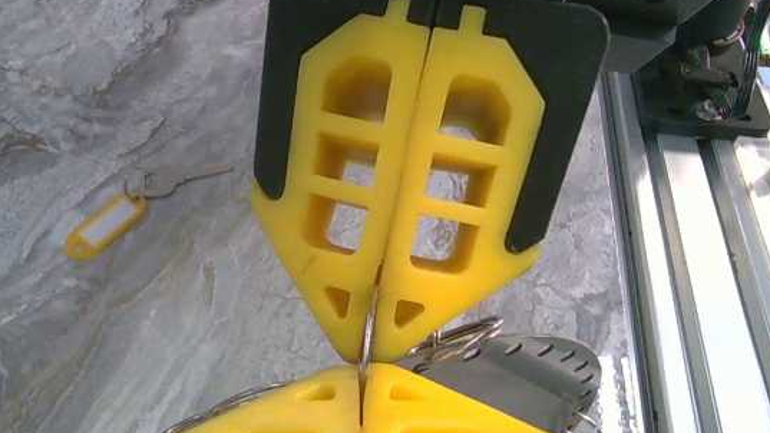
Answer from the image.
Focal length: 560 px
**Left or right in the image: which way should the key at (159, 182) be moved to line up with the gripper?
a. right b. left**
a

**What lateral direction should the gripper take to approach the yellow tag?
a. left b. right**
a

